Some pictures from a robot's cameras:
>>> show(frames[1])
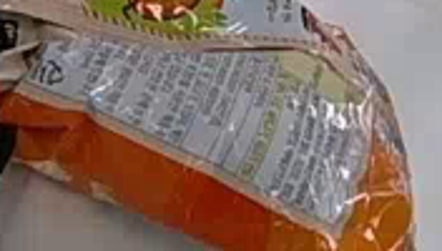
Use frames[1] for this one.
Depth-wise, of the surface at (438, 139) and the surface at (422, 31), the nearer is the surface at (438, 139).
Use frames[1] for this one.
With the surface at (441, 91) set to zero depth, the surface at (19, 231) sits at -0.26 meters.
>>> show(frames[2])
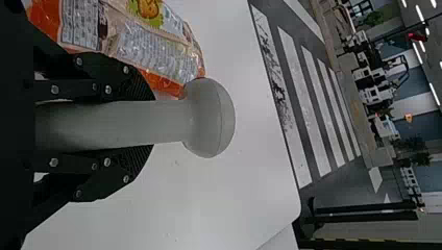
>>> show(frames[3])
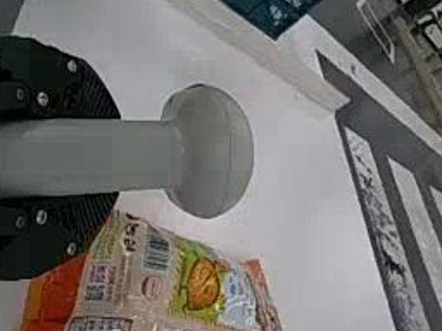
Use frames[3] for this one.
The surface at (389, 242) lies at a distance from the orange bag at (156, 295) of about 2.66 meters.
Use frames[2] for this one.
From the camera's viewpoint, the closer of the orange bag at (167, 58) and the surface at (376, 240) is the orange bag at (167, 58).
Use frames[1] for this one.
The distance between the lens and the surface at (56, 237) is 0.20 meters.
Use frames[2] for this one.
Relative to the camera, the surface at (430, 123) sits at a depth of 11.68 meters.
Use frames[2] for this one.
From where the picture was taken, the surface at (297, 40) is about 4.02 meters away.
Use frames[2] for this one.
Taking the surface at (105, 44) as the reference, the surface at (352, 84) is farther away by 6.68 meters.
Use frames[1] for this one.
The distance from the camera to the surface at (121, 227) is 0.22 meters.
